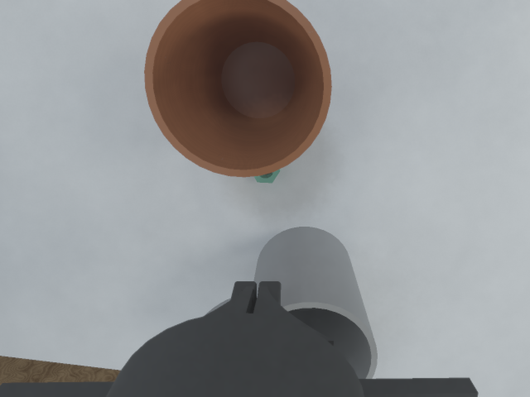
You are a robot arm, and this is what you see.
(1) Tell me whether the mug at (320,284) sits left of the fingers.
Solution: no
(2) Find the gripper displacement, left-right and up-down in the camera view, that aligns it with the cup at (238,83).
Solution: left 1.7 centimetres, up 7.1 centimetres
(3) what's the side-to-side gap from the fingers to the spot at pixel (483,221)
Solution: right 14.2 centimetres
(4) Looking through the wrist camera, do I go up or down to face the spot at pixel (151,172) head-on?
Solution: up
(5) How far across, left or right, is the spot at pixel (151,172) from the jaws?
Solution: left 7.4 centimetres
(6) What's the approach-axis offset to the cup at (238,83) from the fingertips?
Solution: 10.9 centimetres
